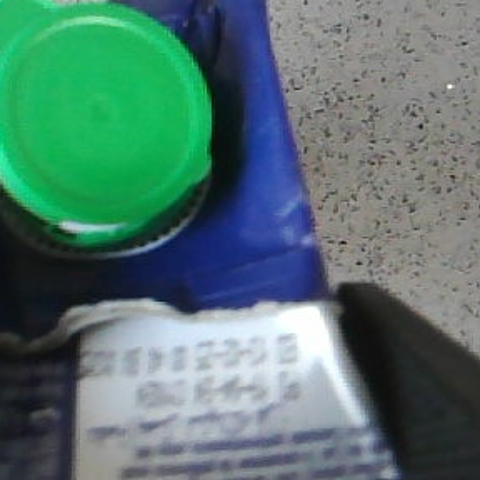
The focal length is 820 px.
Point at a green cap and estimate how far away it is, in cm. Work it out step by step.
Pixel: (84, 122)
Edge pixels: (7, 195), (167, 27)
Size in pixels = sqrt((167 - 7)^2 + (195 - 27)^2) = 232 px
Actual size ≈ 3.1 cm
Depth = focal length * actual size / size in pixels = 820 * 3.1 / 232 = 11.0 cm
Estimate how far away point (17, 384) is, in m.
0.104
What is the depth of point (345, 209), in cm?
31.9
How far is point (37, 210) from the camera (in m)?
0.106
